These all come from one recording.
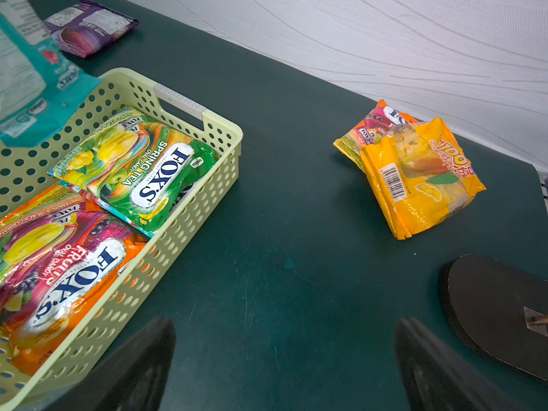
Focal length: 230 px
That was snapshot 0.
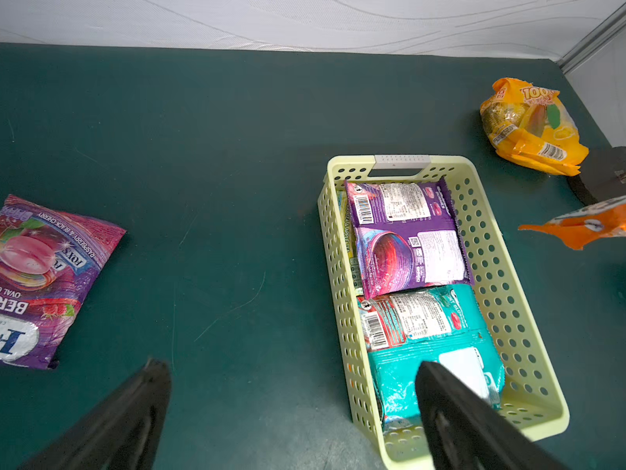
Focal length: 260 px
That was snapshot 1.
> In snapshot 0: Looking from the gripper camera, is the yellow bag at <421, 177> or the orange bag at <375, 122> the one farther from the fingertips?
orange bag
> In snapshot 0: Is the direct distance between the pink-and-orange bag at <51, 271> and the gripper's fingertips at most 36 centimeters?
yep
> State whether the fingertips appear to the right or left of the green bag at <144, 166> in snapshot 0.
right
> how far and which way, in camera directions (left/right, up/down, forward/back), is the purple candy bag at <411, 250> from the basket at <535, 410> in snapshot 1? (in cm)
11.9 left, 15.5 up, 2.8 forward
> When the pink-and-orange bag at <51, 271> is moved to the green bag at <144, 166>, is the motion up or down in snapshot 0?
up
